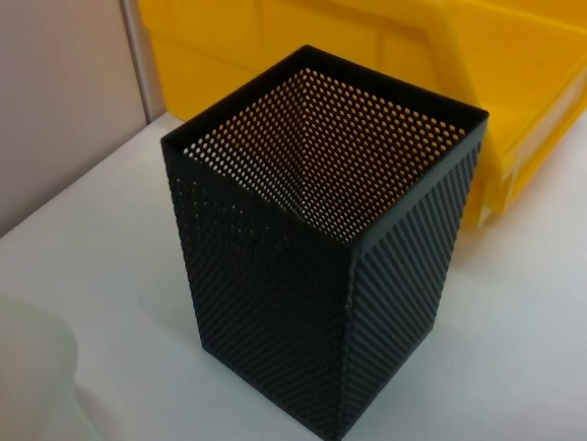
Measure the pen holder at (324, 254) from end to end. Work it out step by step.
Real span ≈ 12.7 cm
Edge pixels: (243, 379), (358, 66)
Span in pixels = √((358 - 243)² + (379 - 66)²) = 333 px
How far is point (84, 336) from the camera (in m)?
0.273
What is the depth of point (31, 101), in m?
0.308
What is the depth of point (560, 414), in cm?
23.3
